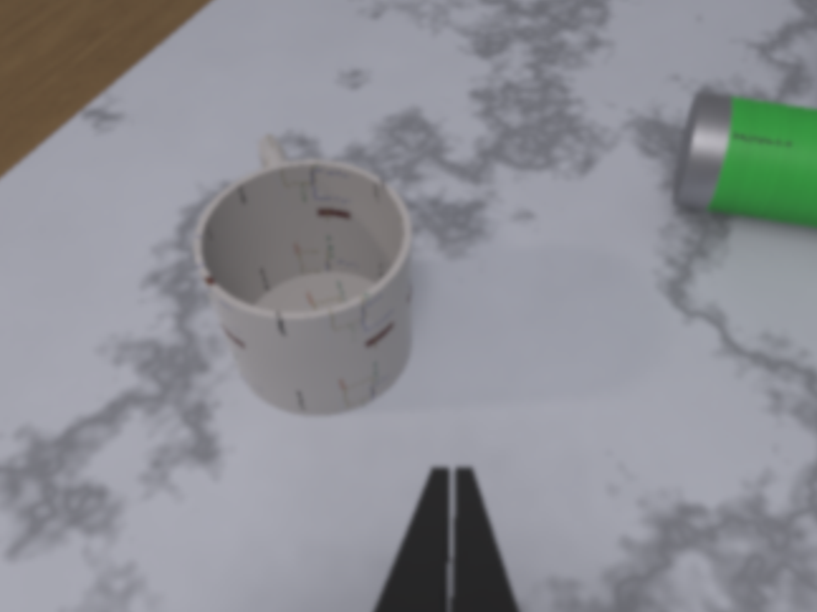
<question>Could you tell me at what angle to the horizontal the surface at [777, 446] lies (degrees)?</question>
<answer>0</answer>
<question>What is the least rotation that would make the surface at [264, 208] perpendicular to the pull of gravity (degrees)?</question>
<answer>89</answer>
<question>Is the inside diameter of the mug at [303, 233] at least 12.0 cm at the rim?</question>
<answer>No.</answer>
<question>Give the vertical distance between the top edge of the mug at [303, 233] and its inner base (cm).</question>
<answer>6.4</answer>
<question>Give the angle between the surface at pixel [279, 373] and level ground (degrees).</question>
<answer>88</answer>
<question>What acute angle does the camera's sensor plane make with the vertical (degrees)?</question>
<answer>51</answer>
